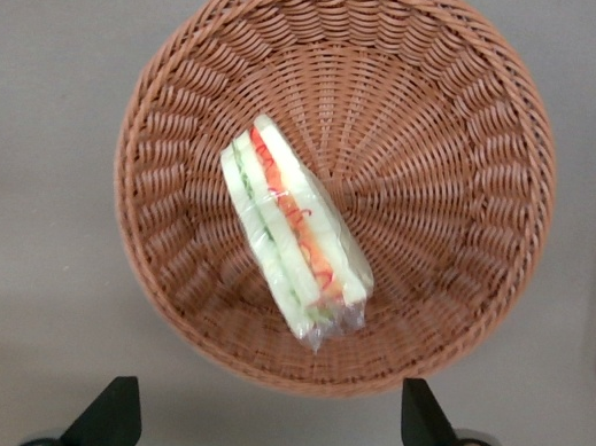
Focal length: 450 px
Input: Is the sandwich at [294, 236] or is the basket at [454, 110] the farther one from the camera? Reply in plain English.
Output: the basket
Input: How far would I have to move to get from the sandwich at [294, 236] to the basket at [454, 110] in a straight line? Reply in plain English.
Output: About 15.5 cm apart.
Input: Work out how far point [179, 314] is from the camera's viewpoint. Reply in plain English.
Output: 32.4 cm.
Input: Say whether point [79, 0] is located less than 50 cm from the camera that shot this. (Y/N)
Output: Y
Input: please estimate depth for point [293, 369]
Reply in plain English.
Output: Somewhere near 33.9 cm.
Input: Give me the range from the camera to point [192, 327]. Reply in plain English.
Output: It's 32.6 cm away.
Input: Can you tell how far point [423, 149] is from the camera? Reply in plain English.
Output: About 32.4 cm.
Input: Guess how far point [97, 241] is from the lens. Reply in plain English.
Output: Maybe 37.1 cm.
